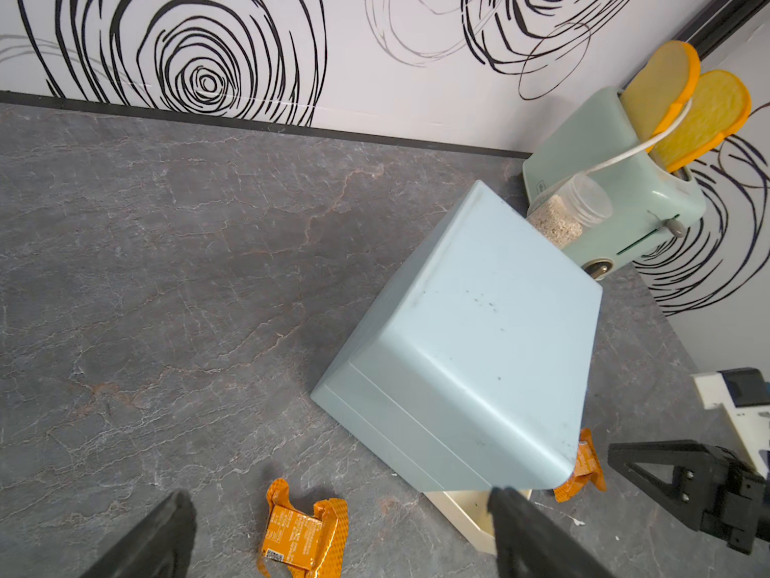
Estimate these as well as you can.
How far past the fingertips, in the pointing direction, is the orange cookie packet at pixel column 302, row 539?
I'd say 9.6 centimetres.

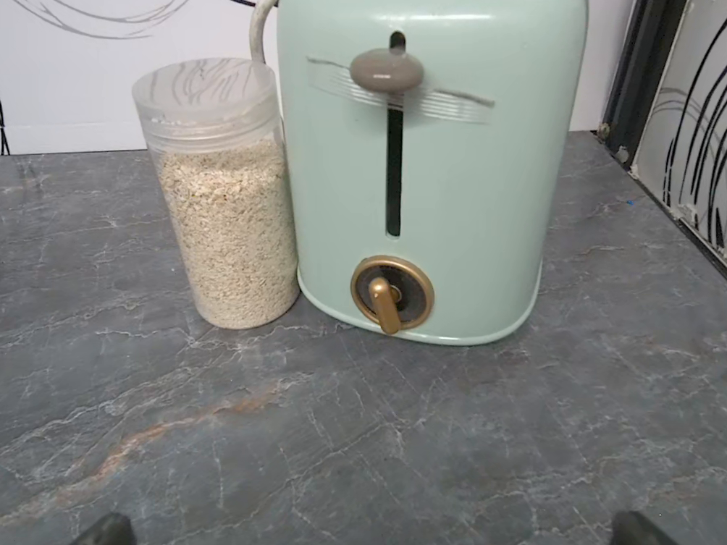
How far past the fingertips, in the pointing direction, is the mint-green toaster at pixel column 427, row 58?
I'd say 11.4 centimetres.

